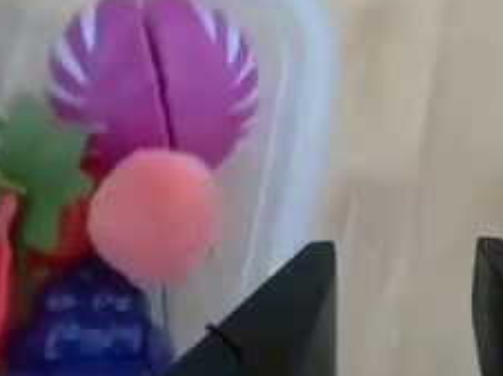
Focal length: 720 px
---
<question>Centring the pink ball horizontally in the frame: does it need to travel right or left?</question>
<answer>right</answer>
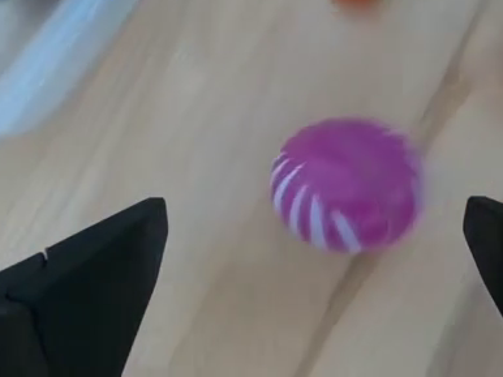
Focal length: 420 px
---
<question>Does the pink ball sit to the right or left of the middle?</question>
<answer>right</answer>
